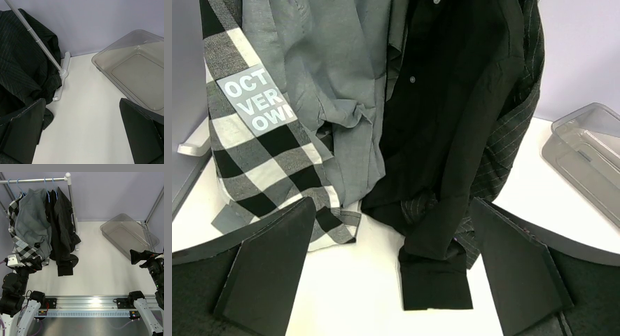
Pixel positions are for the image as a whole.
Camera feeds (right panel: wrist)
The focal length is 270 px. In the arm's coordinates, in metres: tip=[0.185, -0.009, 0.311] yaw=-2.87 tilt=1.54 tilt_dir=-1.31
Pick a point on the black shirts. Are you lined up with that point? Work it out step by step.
Black shirts: pixel (452, 105)
Where the gripper would land if lowered vertically: (343, 316)
Error right in the image: about 0.085 m
Error up in the image: about 0.191 m
Image right, in the arm's axes = (cos(yaw), sin(yaw)) = (cos(-2.87), sin(-2.87)) = (-0.963, -0.268)
Image up, in the arm's axes = (-sin(yaw), cos(yaw)) = (0.268, -0.963)
Move = error right * image right + error up * image up = 0.085 * (-0.963, -0.268) + 0.191 * (0.268, -0.963) = (-0.031, -0.207) m
New position = tip + move = (0.185, -0.009) + (-0.031, -0.207) = (0.154, -0.216) m
Length of the move = sqrt((-0.031)^2 + (-0.207)^2) = 0.209 m
Lined up (within 0.02 m)? 0.209 >= 0.02, so no
